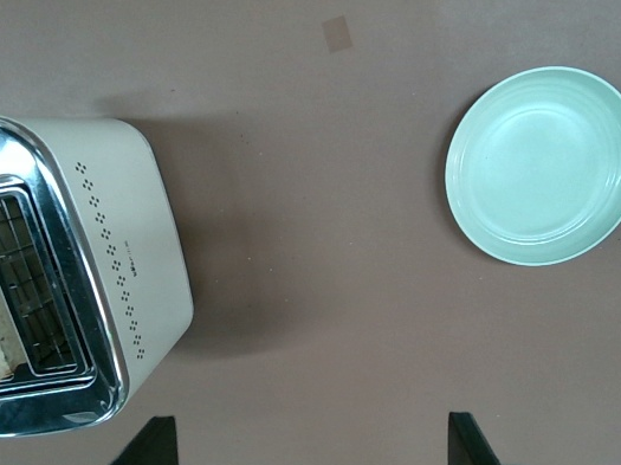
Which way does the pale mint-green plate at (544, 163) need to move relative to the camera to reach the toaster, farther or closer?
closer

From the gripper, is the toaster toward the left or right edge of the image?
left

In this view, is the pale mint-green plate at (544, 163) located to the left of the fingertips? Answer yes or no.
no

